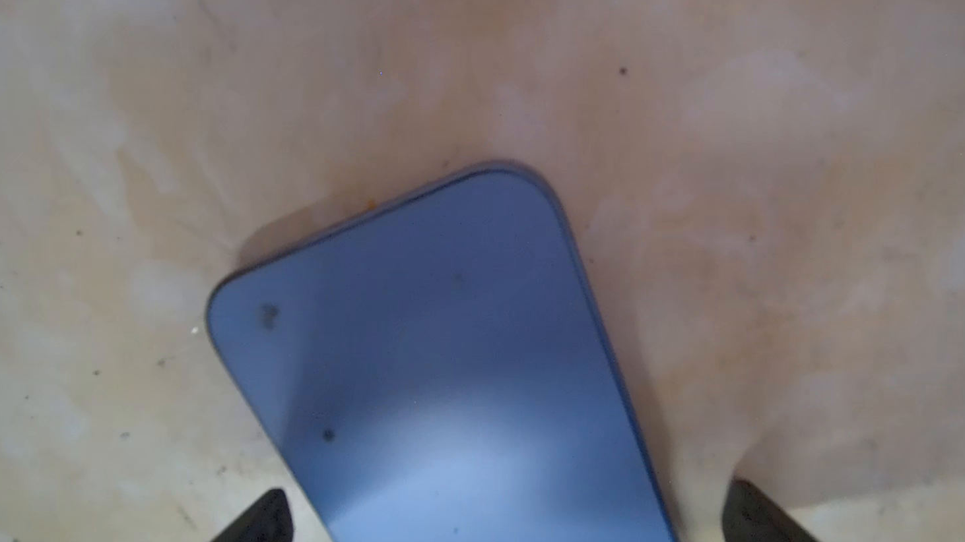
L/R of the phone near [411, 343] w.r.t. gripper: left
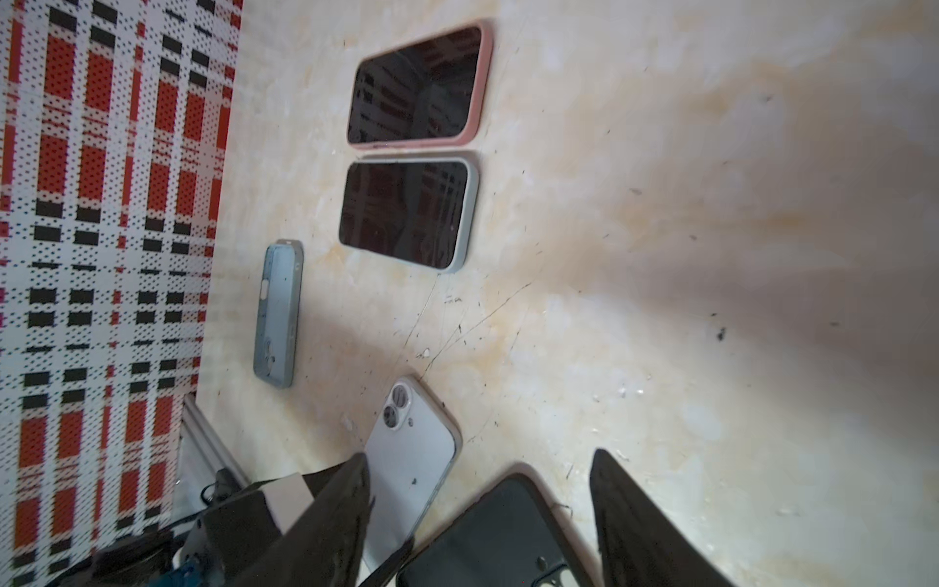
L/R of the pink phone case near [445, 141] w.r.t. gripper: left
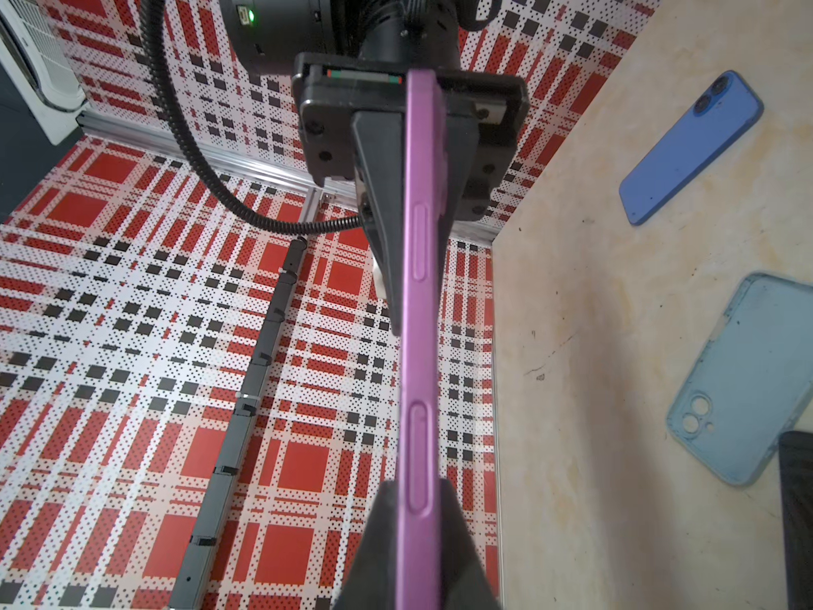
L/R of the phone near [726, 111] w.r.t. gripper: right
